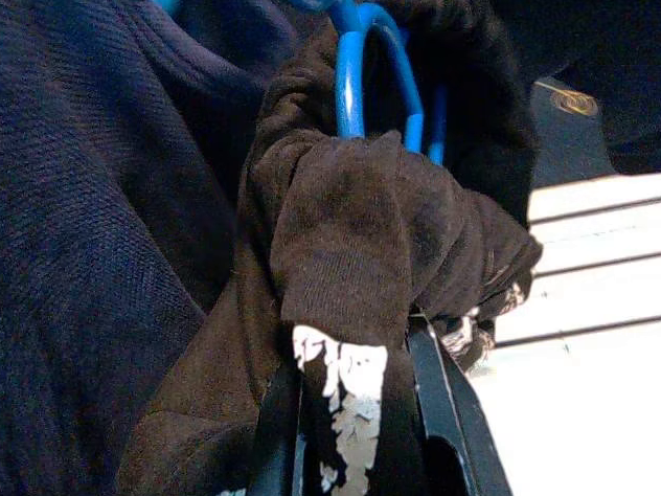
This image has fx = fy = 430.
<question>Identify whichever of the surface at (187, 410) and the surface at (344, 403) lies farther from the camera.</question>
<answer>The farther one is the surface at (187, 410).</answer>
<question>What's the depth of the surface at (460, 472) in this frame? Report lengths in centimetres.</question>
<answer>I'd estimate 6.2 centimeters.</answer>
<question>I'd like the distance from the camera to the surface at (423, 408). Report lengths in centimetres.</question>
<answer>It's 7.0 centimeters away.</answer>
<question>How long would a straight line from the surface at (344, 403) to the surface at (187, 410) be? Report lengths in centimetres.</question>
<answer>I get 5.4 centimeters.</answer>
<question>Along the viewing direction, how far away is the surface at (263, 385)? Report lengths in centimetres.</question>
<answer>10.5 centimeters from the camera.</answer>
